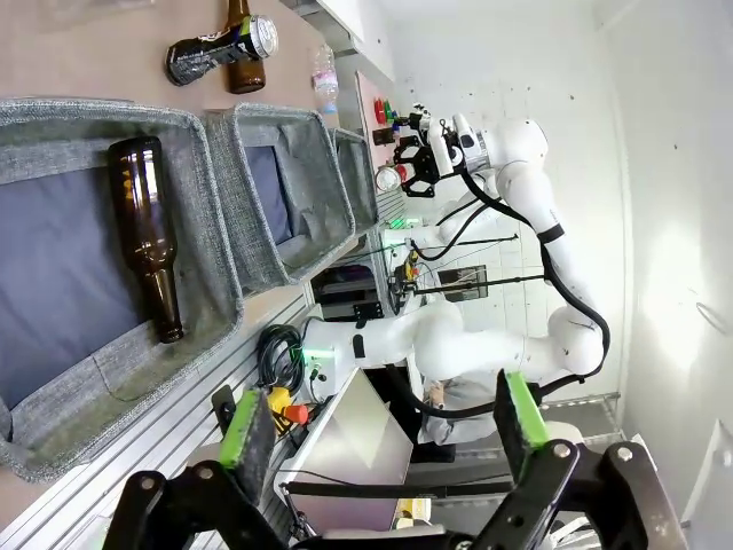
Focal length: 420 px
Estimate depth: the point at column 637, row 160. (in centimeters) It's 259 centimeters away.
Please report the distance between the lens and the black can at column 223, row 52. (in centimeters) Its depth is about 40 centimeters.
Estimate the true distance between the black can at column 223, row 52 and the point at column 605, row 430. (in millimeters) Somewhere around 4329 millimeters.
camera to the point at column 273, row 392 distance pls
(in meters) 0.79 meters or so.
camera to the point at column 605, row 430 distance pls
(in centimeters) About 346 centimeters from the camera.
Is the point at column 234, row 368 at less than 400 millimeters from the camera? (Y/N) N
